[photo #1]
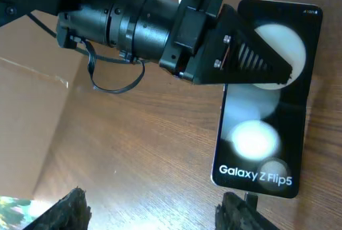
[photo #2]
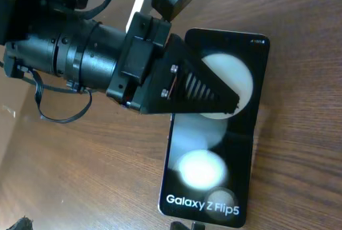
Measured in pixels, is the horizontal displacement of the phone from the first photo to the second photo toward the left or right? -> Left
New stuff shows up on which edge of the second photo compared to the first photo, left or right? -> Right
